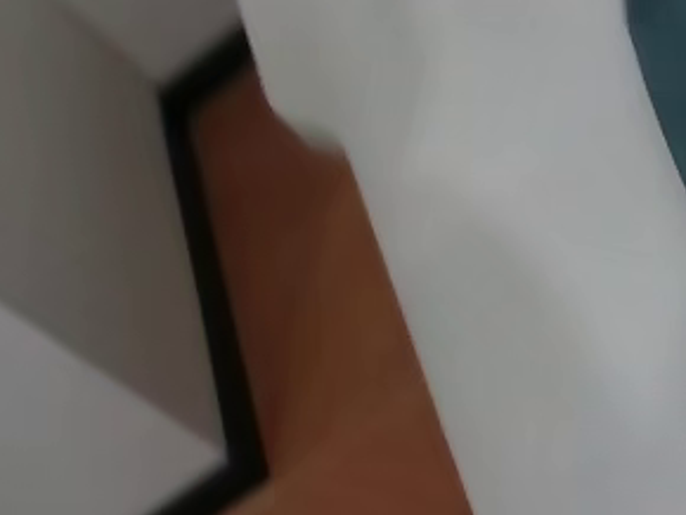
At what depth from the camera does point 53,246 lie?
1574 mm

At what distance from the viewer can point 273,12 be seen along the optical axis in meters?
0.620

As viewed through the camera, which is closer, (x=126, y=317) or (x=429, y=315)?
(x=429, y=315)

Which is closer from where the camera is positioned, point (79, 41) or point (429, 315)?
point (429, 315)

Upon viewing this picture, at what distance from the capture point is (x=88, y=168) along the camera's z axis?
176.1cm

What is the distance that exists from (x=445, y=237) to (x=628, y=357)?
0.096 meters

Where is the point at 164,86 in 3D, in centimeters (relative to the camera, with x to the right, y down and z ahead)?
(-25.6, -24.6, 210.8)

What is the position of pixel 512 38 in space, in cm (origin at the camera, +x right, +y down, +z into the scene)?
(6.0, -7.7, 50.5)

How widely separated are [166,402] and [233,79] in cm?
75.3

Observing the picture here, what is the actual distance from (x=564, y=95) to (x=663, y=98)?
4.4cm

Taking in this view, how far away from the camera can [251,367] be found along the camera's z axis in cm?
181.4

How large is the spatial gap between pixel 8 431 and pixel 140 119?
2.062ft

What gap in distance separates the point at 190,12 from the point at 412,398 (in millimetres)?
734

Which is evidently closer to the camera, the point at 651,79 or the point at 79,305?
the point at 651,79

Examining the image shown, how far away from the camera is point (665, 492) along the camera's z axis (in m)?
0.357

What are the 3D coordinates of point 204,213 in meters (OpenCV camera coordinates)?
(-0.194, -0.061, 2.039)

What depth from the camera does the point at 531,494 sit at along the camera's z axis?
1.263 ft

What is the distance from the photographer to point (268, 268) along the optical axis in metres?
1.908

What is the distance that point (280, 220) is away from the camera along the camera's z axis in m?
1.952

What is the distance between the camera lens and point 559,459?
0.385m

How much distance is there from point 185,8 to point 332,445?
0.721 metres
